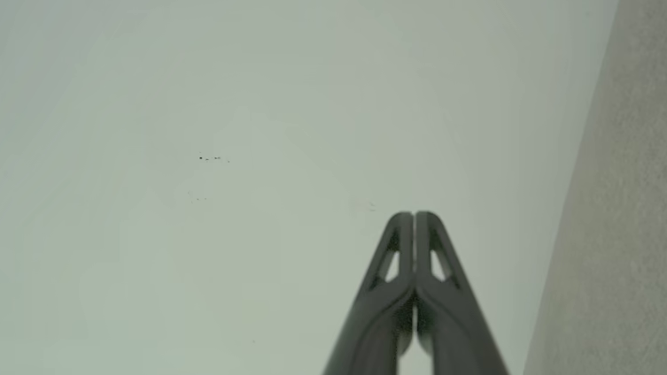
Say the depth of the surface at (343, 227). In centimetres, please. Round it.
75 centimetres.

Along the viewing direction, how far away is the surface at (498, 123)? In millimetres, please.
590 millimetres.

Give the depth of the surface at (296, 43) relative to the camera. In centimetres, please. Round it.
59 centimetres.

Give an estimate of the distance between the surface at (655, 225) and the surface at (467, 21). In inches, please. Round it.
15 inches.

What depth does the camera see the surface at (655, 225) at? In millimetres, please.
213 millimetres.

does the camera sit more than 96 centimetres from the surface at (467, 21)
No.

